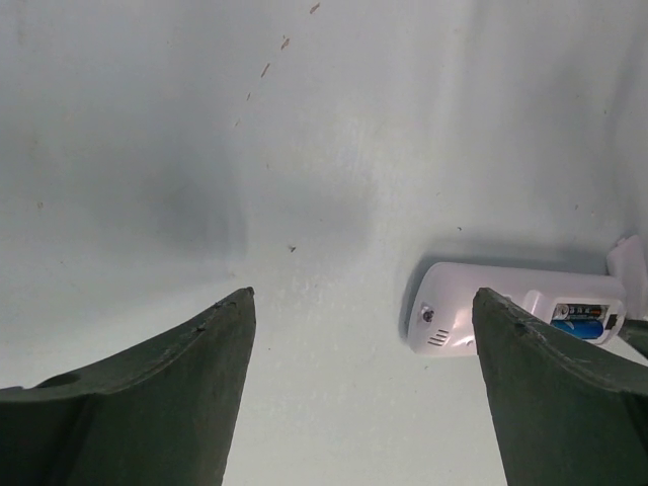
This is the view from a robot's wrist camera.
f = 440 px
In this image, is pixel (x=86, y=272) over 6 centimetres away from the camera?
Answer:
yes
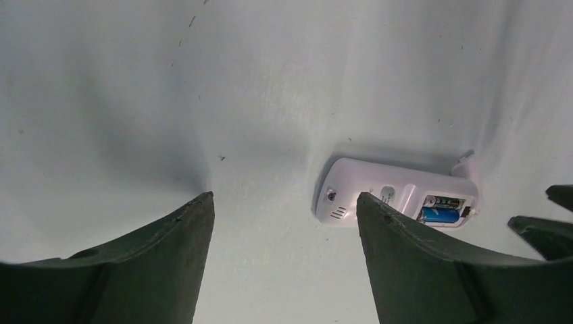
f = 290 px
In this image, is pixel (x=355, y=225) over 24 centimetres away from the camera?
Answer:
no
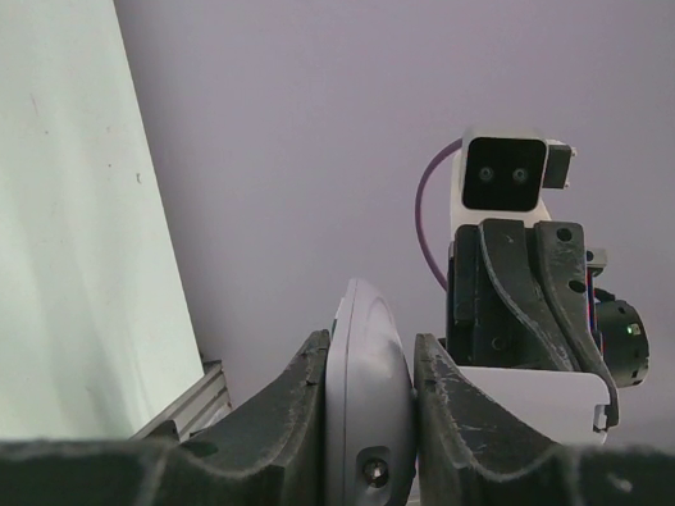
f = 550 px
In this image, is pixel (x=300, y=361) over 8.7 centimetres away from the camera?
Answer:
yes
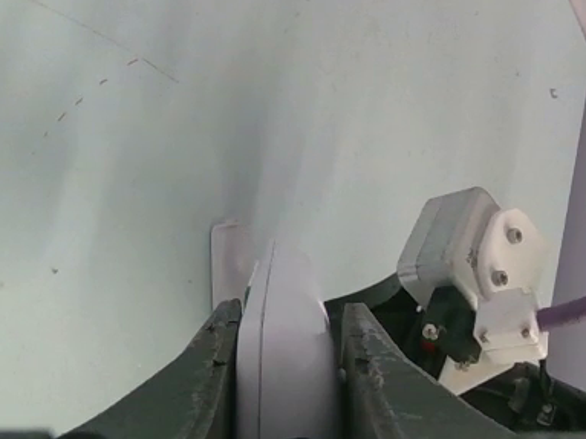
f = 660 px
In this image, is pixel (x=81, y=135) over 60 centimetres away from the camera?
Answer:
no
